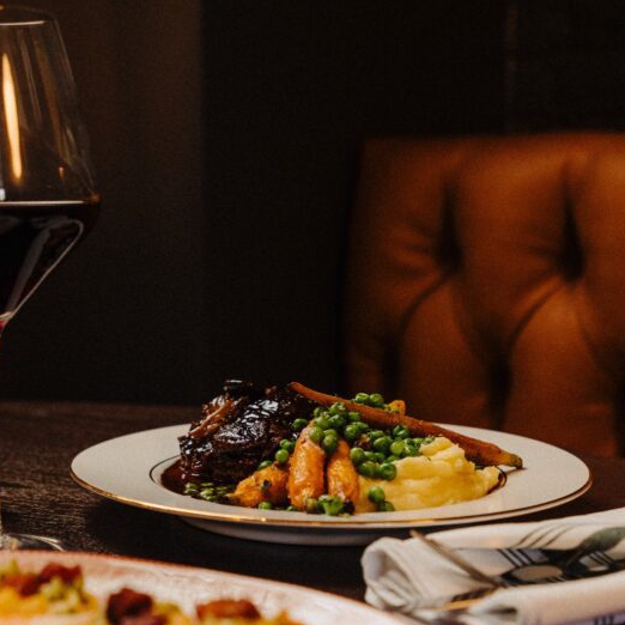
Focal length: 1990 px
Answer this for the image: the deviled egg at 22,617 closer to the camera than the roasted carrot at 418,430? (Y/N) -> Y
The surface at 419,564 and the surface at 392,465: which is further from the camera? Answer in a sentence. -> I'd go with the surface at 392,465.
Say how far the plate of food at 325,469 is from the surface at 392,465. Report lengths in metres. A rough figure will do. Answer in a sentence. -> I get 0.04 metres.
